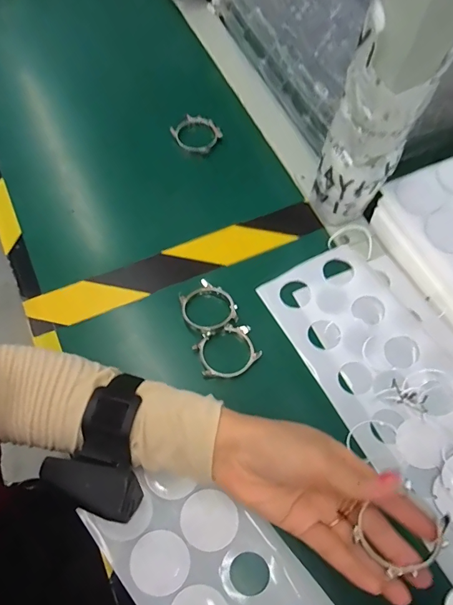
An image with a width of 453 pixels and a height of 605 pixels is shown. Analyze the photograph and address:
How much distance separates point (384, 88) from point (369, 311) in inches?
6.58

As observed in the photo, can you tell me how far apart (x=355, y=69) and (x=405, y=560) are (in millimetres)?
334

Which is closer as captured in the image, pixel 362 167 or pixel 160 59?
pixel 362 167

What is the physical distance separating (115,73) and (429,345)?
2.310 feet

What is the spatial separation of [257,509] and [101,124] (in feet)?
2.49

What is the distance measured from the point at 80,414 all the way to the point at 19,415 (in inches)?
1.69

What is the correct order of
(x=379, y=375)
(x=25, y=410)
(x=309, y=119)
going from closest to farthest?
(x=25, y=410), (x=379, y=375), (x=309, y=119)

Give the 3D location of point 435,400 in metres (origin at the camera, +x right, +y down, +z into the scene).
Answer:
(0.170, 0.084, 0.332)

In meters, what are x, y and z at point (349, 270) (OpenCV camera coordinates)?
(0.114, -0.024, 0.398)

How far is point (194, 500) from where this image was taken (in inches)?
11.23

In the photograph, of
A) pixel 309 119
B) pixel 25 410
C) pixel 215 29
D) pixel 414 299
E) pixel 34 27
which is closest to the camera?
pixel 25 410

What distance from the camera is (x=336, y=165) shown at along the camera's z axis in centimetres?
37.7

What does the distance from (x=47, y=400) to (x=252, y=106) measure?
1.813ft

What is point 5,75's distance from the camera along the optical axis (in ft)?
2.47

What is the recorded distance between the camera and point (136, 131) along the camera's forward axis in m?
0.79

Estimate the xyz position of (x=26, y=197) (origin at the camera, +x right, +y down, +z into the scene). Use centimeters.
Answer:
(-39.8, -19.7, 80.7)

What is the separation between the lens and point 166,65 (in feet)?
2.42

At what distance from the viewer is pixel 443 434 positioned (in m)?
0.32

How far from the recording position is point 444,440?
1.039 ft

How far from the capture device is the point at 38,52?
75.3 centimetres

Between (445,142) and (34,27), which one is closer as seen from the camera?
(445,142)

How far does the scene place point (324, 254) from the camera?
40.1cm

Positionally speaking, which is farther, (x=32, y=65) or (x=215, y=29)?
(x=32, y=65)
